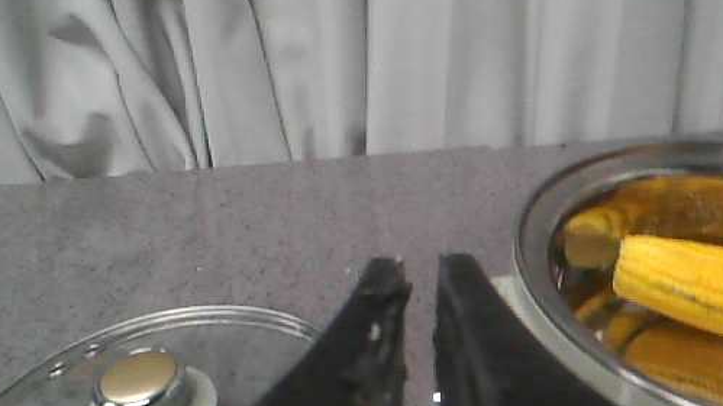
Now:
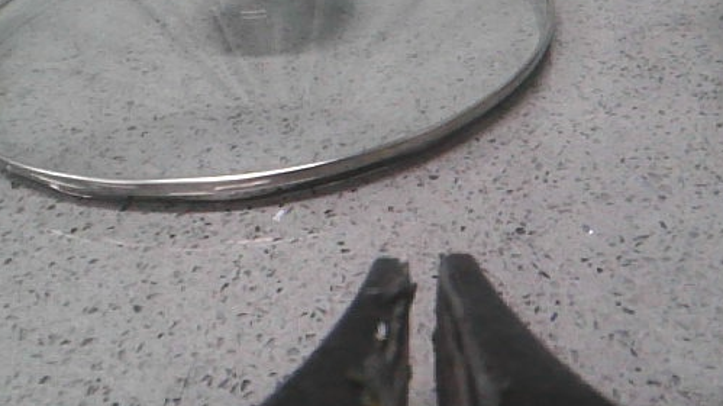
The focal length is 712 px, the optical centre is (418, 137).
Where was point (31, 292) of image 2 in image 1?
out of view
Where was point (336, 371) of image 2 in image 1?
on the gripper
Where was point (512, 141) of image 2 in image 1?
out of view
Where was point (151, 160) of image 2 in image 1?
out of view
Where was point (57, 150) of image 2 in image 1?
out of view
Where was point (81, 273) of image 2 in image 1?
out of view
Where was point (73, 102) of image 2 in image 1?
out of view
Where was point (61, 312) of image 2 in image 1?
out of view
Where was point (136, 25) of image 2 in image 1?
out of view
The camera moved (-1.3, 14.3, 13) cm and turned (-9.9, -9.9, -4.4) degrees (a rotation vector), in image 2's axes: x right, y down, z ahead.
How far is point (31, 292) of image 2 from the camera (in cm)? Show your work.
Match in image 1: out of view, so can't triangulate
Estimated depth ≈ 18.7 cm
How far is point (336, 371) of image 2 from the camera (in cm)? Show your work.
Match in image 1: it moves with the camera, so can't triangulate
Estimated depth ≈ 7.9 cm
